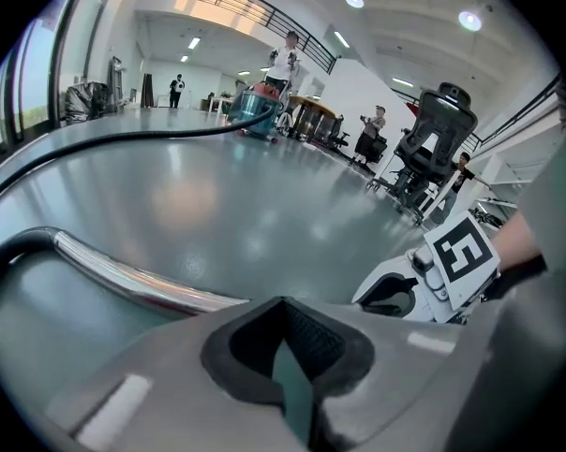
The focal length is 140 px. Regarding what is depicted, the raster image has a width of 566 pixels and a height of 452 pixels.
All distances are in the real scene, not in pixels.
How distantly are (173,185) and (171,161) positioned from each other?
152 millimetres

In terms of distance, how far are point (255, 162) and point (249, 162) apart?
31mm

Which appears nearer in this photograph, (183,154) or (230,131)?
(183,154)

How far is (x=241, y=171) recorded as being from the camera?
42.7 centimetres

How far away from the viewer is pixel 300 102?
2.177m

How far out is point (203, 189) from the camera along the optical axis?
294 mm

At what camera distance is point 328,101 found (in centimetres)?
397.2

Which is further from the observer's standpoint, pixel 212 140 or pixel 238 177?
pixel 212 140

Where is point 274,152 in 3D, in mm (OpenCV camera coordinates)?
(-53, -449, 801)

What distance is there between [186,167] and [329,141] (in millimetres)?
4686

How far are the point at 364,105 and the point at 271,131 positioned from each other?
4680 mm

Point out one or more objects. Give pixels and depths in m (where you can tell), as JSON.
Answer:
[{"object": "tube", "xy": [130, 280]}, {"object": "teal vacuum cleaner", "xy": [252, 107], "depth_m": 0.826}, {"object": "office chair", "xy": [438, 126]}]

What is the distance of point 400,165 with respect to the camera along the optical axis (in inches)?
129.16

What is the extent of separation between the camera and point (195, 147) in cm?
47.4

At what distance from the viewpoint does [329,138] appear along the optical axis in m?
3.876

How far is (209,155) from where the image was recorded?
44.8 centimetres

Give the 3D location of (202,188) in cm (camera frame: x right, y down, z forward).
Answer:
(-18.4, -8.7, 29.5)

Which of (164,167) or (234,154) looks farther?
(234,154)
